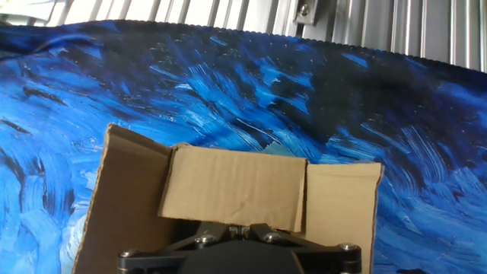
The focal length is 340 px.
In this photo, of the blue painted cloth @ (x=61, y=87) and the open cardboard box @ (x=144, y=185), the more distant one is the blue painted cloth.
